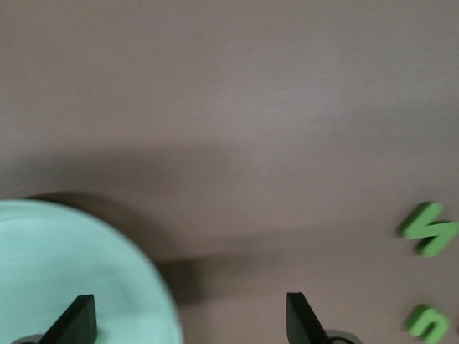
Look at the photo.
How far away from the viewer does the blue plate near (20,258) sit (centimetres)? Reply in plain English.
It's 21.4 cm away.
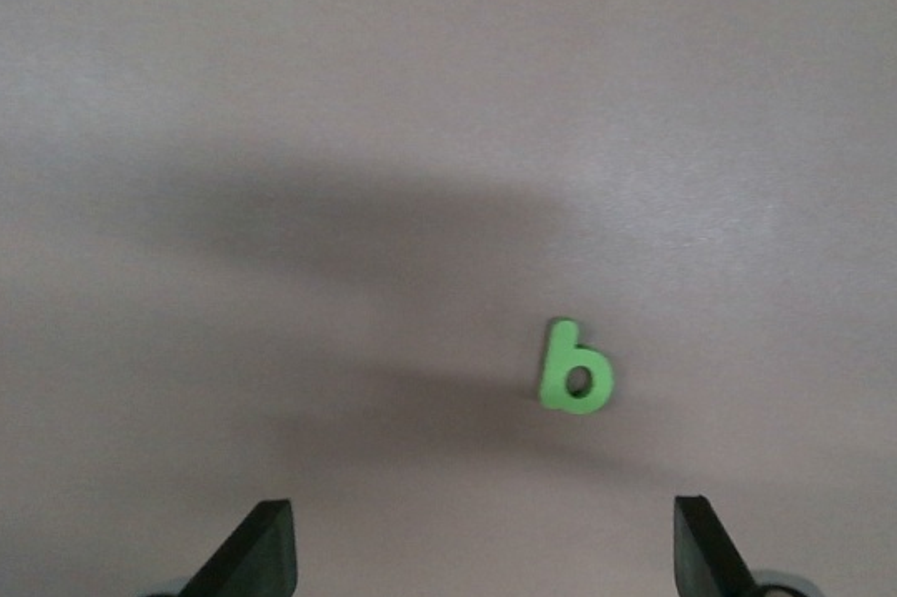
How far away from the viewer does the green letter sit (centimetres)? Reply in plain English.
It's 22.6 cm away.
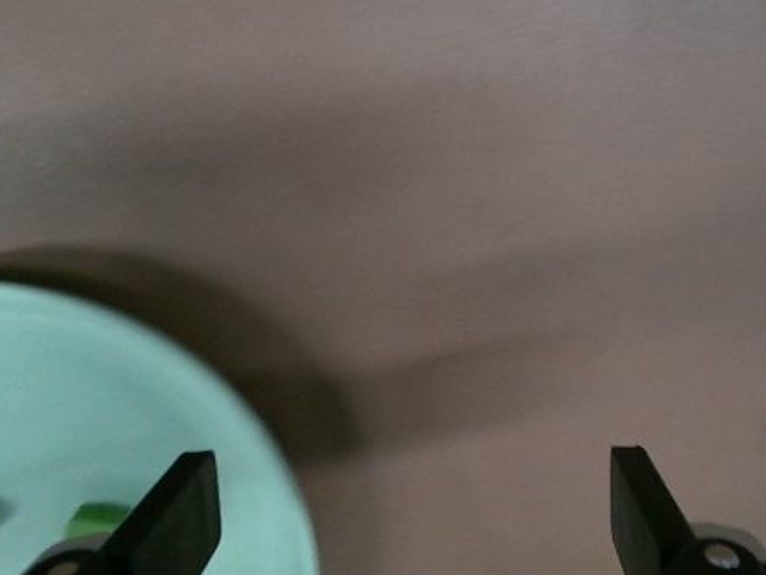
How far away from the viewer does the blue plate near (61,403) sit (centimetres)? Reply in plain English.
It's 21.3 cm away.
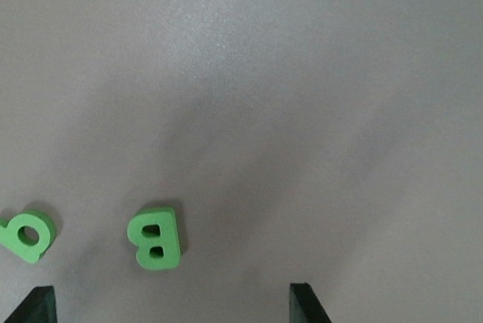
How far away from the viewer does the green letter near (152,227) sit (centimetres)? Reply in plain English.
It's 21.3 cm away.
